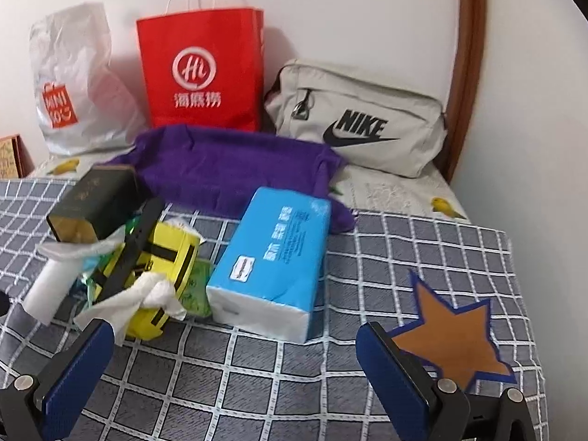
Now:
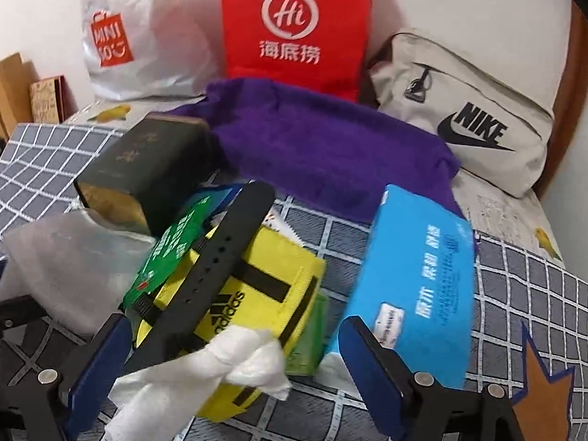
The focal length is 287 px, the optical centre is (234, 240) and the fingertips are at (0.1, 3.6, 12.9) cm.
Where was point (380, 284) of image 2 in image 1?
[240, 246]
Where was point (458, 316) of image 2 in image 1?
[301, 258]
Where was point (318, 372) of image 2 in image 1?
[212, 311]
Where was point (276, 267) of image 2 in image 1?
[168, 242]
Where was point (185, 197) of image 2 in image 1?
[123, 221]
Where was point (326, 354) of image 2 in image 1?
[207, 293]
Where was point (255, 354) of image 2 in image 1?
[156, 285]
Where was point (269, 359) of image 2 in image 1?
[165, 287]
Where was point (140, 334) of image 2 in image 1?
[96, 293]
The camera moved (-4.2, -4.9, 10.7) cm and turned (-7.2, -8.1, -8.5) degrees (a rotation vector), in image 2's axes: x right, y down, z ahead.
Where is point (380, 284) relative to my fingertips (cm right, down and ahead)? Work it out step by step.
Same point in image 1: (240, 246)
Lens distortion: too large to triangulate
Depth ≈ 14.9 cm
Right of the camera ≈ 8.4 cm
Down from the camera ≈ 2.5 cm
From the fingertips = (right, down, depth) − fingertips = (8.4, 2.5, 14.9) − (0.1, 3.6, 12.9) = (8.3, -1.1, 2.0) cm
Would the fingertips close on that exact spot? no
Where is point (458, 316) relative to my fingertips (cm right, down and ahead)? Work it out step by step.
Same point in image 1: (301, 258)
Lens distortion: too large to triangulate
Depth ≈ 12.8 cm
Right of the camera ≈ 13.4 cm
Down from the camera ≈ 4.6 cm
From the fingertips = (right, down, depth) − fingertips = (13.4, 4.6, 12.8) − (0.1, 3.6, 12.9) = (13.3, 1.0, -0.1) cm
Would the fingertips close on that exact spot? no
